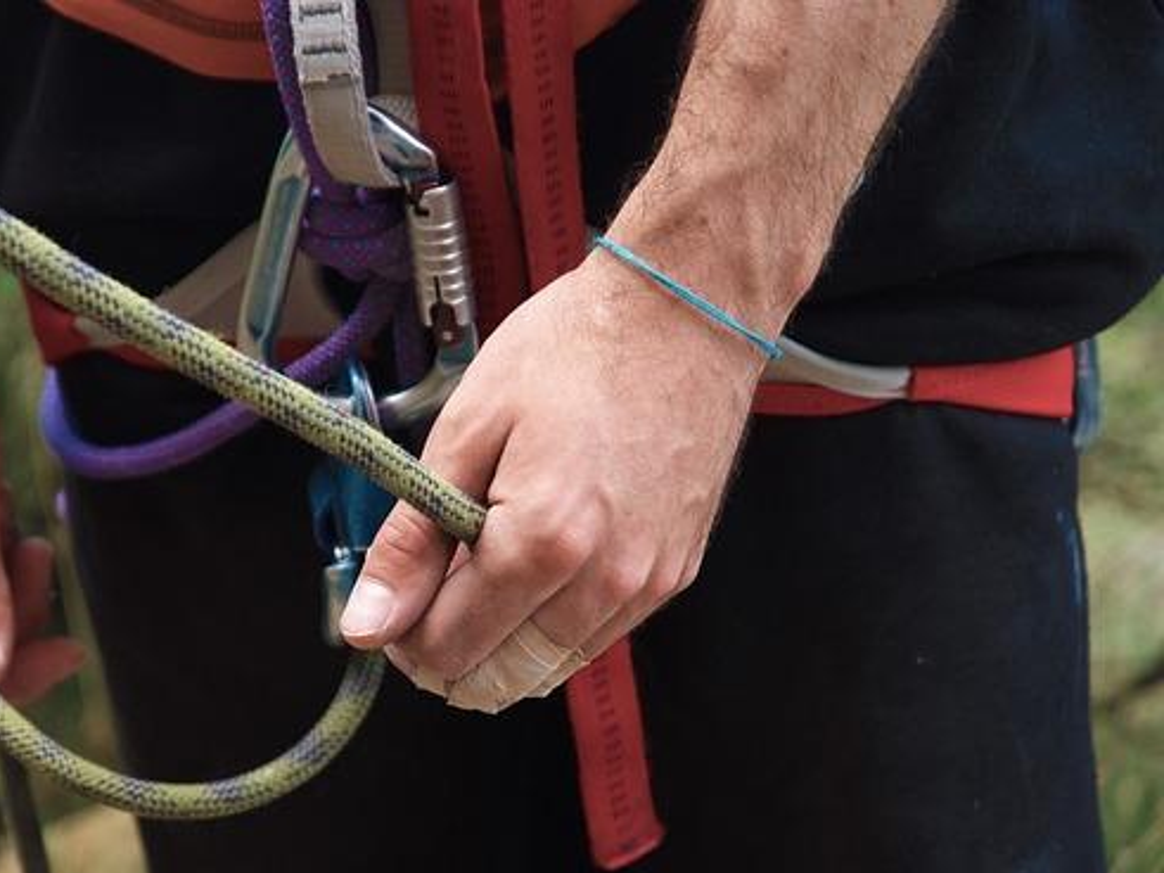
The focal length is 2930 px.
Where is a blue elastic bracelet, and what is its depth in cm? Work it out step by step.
Location: (691, 297)
Edge pixels: (596, 236), (783, 354)
Apparent size = √((783 - 596)² + (354 - 236)²) = 221 px
Physical size ≈ 7.2 cm
Distance from the camera = focal length × physical size / apparent size = 2930 × 7.2 / 221 = 95.5 cm
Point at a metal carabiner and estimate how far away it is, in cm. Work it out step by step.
Location: (430, 269)
Edge pixels: (408, 126), (442, 404)
Apparent size = √((442 - 408)² + (404 - 126)²) = 280 px
Physical size ≈ 10.0 cm
Distance from the camera = focal length × physical size / apparent size = 2930 × 10.0 / 280 = 104.6 cm
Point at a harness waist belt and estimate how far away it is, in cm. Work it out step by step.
Location: (774, 397)
Edge pixels: (34, 333), (1072, 397)
Apparent size = √((1072 - 34)² + (397 - 333)²) = 1040 px
Physical size ≈ 39.6 cm
Distance from the camera = focal length × physical size / apparent size = 2930 × 39.6 / 1040 = 111.6 cm
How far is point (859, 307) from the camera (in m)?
1.078
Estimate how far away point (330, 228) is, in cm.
106.2
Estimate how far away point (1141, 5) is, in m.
1.067
